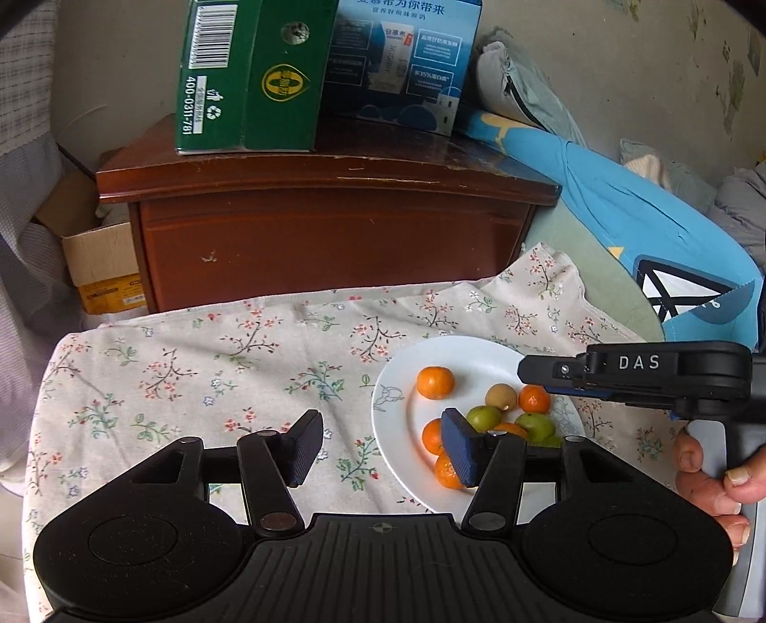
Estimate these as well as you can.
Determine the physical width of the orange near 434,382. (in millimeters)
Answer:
36 millimeters wide.
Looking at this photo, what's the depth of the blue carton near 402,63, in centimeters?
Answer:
The camera is 42 centimeters from the blue carton near 402,63.
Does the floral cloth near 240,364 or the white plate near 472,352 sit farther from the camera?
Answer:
My answer is the white plate.
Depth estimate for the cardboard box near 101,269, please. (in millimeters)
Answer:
The camera is 347 millimeters from the cardboard box near 101,269.
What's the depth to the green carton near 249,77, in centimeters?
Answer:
Approximately 20 centimeters.
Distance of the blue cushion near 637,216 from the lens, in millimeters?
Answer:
About 293 millimeters from the camera.
